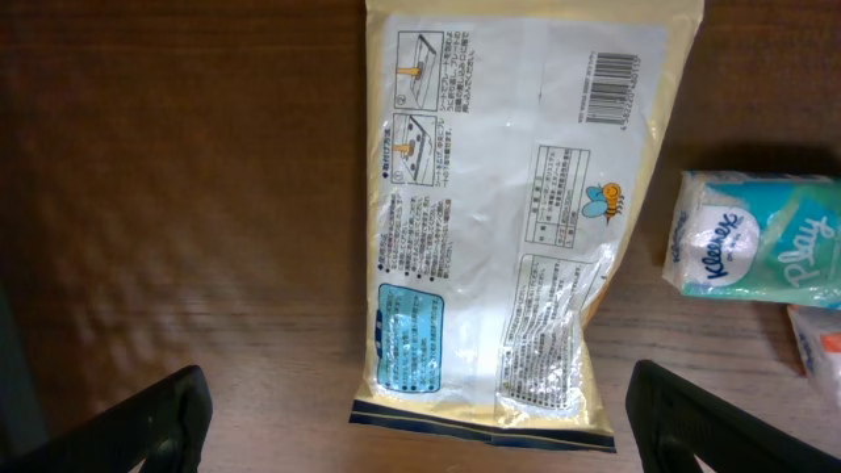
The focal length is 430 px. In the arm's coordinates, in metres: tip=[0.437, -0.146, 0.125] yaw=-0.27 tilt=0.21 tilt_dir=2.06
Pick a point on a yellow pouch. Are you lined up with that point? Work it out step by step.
Yellow pouch: pixel (511, 225)
Going straight down, the gripper lands at: (451, 245)
Gap right in the image ≈ 0.026 m
Gap up in the image ≈ 0.011 m
Image right, in the arm's axes = (cos(yaw), sin(yaw)) = (cos(-0.27), sin(-0.27)) = (0.964, -0.267)
Image up, in the arm's axes = (-sin(yaw), cos(yaw)) = (0.267, 0.964)
Move = gap right * image right + gap up * image up = 0.026 * (0.964, -0.267) + 0.011 * (0.267, 0.964) = (0.028, 0.004) m
Goal = tip + move = (0.437, -0.146) + (0.028, 0.004) = (0.465, -0.142) m
Distance to move = sqrt(0.028^2 + 0.004^2) = 0.028 m
Lined up (within 0.02 m)? 0.028 >= 0.02, so no
